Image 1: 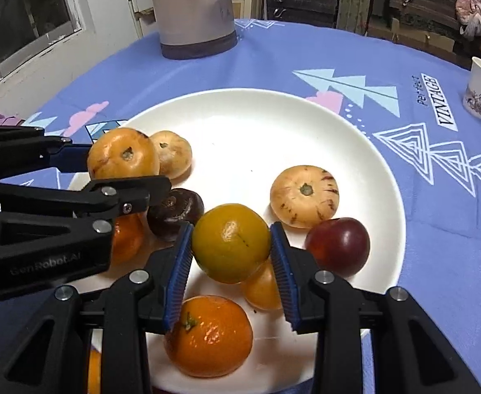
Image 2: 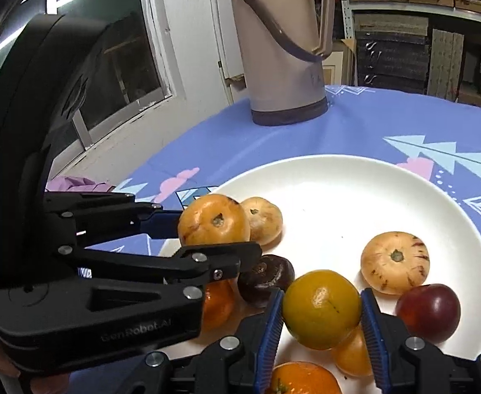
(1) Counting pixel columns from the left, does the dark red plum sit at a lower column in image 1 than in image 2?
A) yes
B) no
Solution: A
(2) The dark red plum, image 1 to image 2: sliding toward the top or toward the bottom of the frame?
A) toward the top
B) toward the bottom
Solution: B
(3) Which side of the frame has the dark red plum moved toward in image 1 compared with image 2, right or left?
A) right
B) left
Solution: B
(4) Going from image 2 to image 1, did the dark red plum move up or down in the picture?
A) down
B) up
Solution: B
